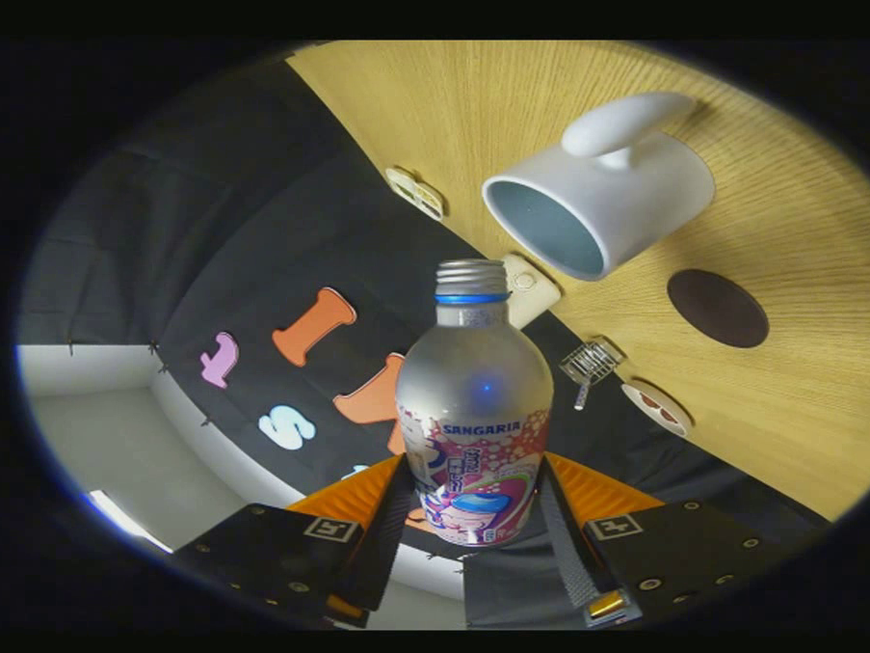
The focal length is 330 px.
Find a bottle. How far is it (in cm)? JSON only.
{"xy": [476, 387], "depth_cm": 10.3}
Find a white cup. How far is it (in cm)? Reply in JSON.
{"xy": [587, 202], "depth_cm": 8.9}
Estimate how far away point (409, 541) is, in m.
1.00
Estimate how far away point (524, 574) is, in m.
0.84
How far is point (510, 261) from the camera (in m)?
0.44
